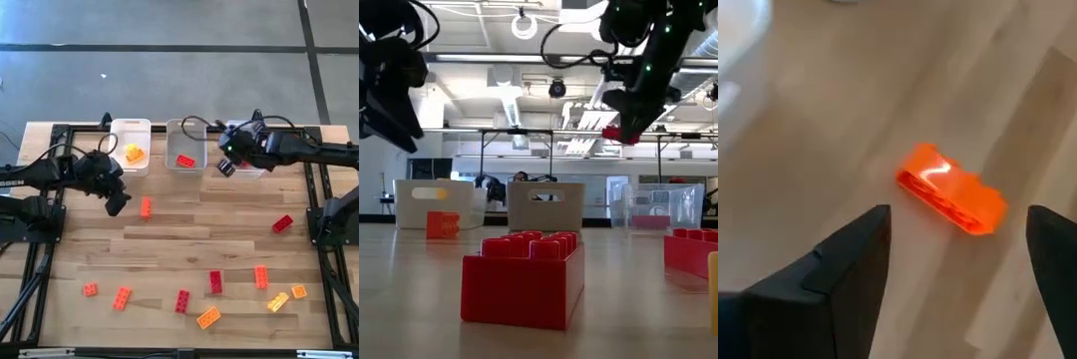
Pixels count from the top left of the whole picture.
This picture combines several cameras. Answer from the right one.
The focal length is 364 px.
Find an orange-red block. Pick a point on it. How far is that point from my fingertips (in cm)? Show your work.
Where the fingertips would meet: at (965, 224), depth ~ 11.0 cm
Orange-red block: at (952, 191), depth ~ 20.7 cm
Forward = object depth - fingertip depth = 20.7 - 11.0 = 9.7 cm
Right of the fingertips ~ 0.1 cm
Down from the fingertips ~ -0.2 cm
Straight-line distance = sqrt(forward**2 + right**2 + down**2) = sqrt(9.7**2 + 0.1**2 + (-0.2)**2) = 9.7 cm
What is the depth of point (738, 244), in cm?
19.9
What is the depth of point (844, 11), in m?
0.253
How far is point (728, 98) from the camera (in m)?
0.159
